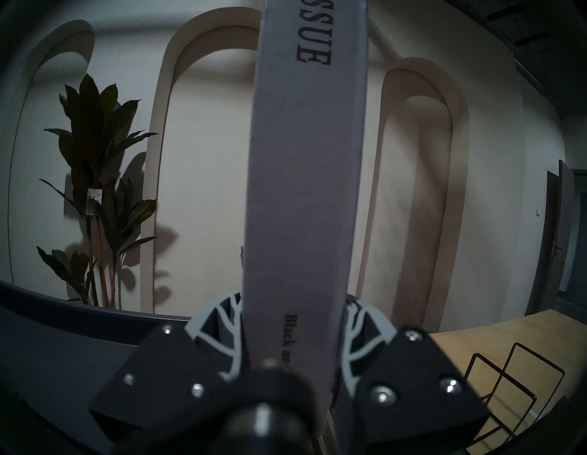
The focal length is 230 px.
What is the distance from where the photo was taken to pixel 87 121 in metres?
0.761

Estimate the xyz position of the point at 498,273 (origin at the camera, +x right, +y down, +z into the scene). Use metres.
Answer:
(1.789, 0.405, 1.636)

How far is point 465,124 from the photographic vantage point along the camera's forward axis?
4.850ft

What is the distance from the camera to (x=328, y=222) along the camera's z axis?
0.084m

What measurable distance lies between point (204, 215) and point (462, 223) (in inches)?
71.29

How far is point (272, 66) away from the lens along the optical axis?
0.073 m

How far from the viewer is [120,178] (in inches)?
40.86

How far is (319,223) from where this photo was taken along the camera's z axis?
0.084 meters

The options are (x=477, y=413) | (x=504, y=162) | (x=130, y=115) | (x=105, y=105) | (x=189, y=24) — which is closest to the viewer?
(x=477, y=413)

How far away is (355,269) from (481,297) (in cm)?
123.9

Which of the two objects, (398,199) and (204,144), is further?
(398,199)

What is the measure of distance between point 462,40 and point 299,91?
243.7cm

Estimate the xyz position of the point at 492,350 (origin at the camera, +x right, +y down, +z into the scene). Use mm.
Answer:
(531, 325, 467)

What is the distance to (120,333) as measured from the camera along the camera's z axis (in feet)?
0.938

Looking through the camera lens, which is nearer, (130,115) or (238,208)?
(130,115)

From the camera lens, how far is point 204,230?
1.393m

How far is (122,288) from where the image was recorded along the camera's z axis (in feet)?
3.800

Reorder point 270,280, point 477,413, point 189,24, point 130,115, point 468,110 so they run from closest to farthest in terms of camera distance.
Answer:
1. point 477,413
2. point 270,280
3. point 130,115
4. point 189,24
5. point 468,110

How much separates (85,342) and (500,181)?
2459 millimetres

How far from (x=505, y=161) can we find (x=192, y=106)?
2.433m

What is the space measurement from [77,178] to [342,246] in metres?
1.249

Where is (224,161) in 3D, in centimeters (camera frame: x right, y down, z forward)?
(-41.1, -40.9, 136.2)

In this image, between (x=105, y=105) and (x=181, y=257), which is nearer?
(x=105, y=105)
